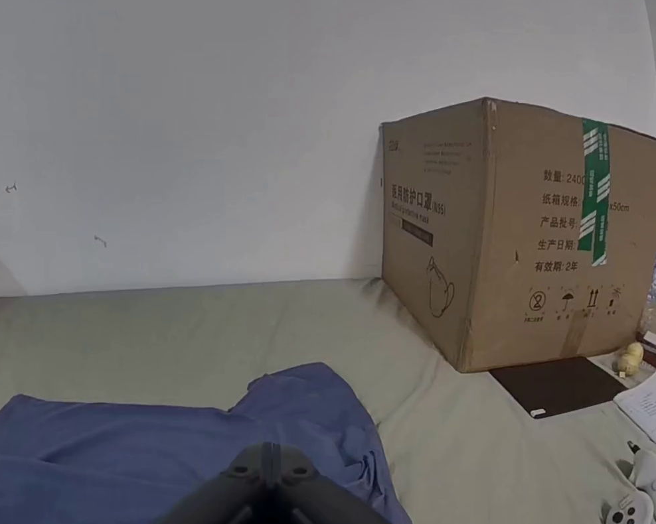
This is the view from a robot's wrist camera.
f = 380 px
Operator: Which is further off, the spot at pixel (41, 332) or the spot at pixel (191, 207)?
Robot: The spot at pixel (191, 207)
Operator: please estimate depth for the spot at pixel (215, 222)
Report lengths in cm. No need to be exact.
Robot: ~114 centimeters
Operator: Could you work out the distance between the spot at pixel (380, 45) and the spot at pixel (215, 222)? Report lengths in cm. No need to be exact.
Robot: ~77 centimeters
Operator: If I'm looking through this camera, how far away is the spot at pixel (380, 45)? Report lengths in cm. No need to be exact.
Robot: ~107 centimeters
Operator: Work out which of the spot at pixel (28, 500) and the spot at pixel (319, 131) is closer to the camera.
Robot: The spot at pixel (28, 500)
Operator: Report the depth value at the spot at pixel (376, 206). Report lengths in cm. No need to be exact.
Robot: ~121 centimeters
